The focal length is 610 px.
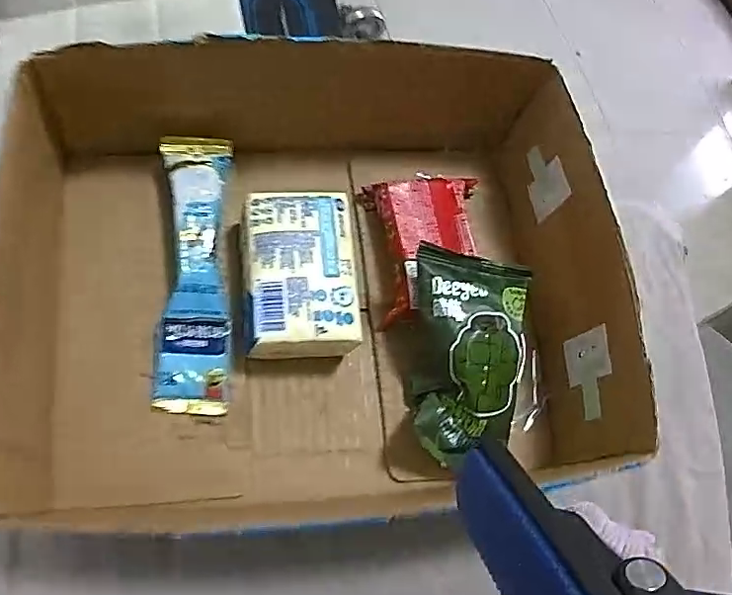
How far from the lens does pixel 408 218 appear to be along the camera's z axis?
390mm

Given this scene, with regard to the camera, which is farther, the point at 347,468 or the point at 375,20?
the point at 375,20

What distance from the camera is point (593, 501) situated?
0.394m

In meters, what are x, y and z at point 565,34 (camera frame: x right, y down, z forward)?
(0.647, -0.771, 1.665)

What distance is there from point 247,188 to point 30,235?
0.153m

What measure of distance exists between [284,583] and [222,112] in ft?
0.967

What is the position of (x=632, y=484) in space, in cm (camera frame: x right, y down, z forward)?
(20.5, 13.6, 40.7)

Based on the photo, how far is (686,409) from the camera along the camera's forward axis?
17.39 inches

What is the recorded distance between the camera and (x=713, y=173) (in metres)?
1.625

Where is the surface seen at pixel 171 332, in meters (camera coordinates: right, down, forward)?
(-0.115, 0.021, 0.348)

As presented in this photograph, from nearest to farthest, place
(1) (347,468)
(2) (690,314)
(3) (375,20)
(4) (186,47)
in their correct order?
(4) (186,47), (1) (347,468), (2) (690,314), (3) (375,20)

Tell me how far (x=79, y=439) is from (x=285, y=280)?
0.509ft

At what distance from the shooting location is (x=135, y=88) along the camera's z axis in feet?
1.077

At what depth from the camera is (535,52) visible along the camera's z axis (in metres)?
1.593

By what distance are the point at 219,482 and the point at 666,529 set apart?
1.098ft

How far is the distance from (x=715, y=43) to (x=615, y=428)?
225.8 cm

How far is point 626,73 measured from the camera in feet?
5.499

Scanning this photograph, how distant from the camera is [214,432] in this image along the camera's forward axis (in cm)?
34.6

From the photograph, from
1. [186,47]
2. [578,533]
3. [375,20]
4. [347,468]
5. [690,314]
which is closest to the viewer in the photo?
[578,533]

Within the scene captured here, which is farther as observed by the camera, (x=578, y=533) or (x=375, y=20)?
(x=375, y=20)

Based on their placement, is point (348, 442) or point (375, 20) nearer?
point (348, 442)

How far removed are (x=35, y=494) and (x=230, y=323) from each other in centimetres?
15.8

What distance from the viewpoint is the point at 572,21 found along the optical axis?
5.588 ft
